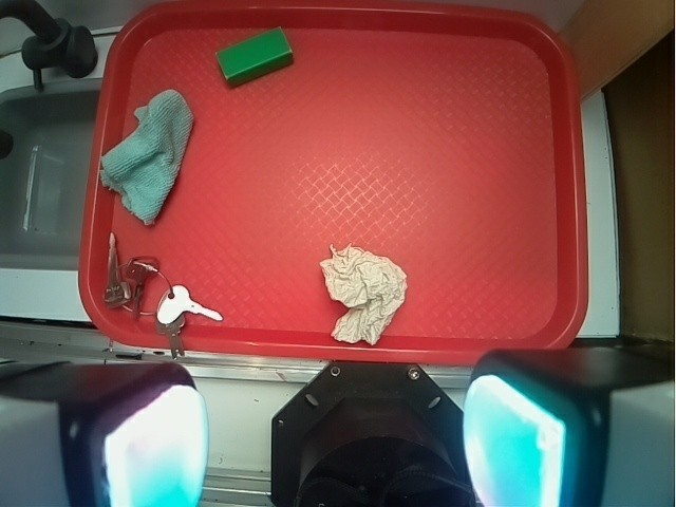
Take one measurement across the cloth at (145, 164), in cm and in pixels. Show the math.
Physical size: about 9.5 cm
Edge pixels: (122, 197), (187, 106)
Size in pixels = sqrt((187 - 122)^2 + (197 - 106)^2) = 112 px
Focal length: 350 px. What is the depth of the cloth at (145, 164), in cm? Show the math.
Distance = focal length * physical size / size in pixels = 350 * 9.5 / 112 = 29.7 cm
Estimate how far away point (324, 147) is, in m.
0.300
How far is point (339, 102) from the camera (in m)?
0.303
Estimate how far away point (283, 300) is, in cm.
29.0
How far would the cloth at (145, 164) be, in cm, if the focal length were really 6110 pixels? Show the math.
Distance = focal length * physical size / size in pixels = 6110 * 9.5 / 112 = 518.3 cm
